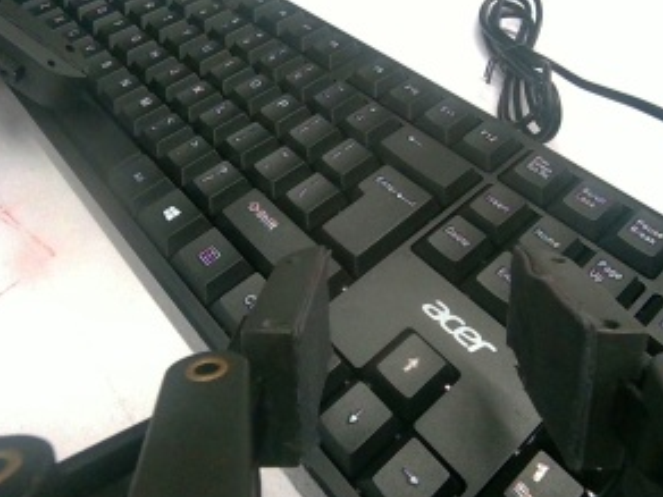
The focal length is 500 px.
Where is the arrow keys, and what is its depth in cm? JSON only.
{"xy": [412, 364], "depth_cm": 12.7}
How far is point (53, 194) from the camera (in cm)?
19.6
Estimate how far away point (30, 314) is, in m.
0.162
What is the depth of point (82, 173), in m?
0.182
